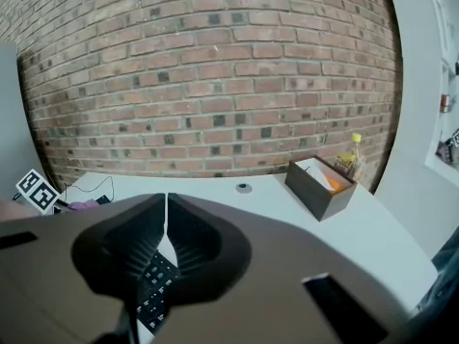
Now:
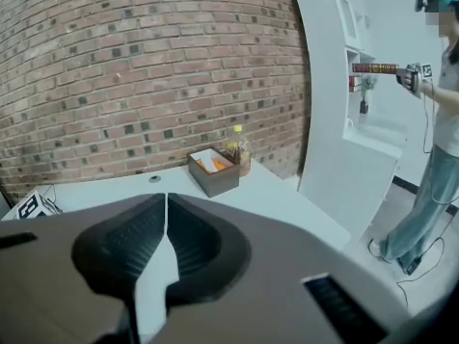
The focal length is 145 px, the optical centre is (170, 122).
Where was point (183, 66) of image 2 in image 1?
[294, 48]
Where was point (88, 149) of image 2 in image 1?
[161, 139]
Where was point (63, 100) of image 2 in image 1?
[136, 75]
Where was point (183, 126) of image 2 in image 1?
[284, 125]
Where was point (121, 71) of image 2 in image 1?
[219, 44]
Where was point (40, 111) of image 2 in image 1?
[105, 86]
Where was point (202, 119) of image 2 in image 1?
[305, 120]
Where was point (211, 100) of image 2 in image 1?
[318, 97]
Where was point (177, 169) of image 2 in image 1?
[270, 178]
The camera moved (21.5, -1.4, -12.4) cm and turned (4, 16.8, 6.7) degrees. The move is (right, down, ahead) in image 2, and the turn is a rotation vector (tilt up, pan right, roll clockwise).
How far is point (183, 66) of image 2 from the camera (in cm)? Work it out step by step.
Same point in image 1: (294, 48)
Lens distortion: too large to triangulate
Estimated depth ≈ 63.6 cm
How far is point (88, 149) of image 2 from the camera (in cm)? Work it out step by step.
Same point in image 1: (161, 139)
Lens distortion: too large to triangulate
Estimated depth ≈ 64.8 cm
